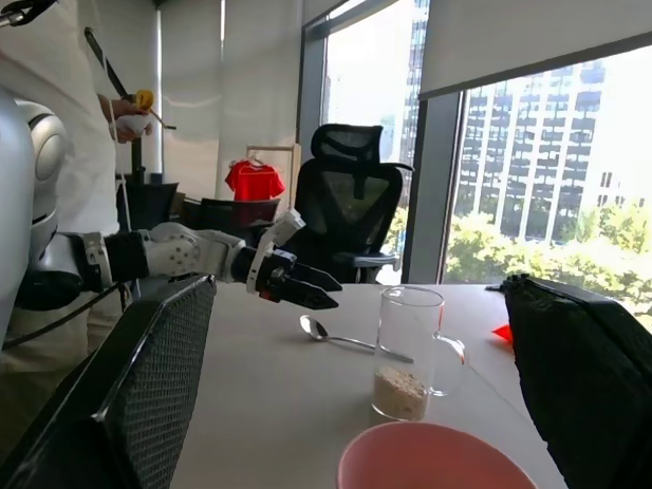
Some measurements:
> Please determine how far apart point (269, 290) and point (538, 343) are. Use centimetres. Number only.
44.2
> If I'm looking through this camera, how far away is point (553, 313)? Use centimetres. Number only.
7.9
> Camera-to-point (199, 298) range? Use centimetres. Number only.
9.0
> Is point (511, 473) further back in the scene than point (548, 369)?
yes
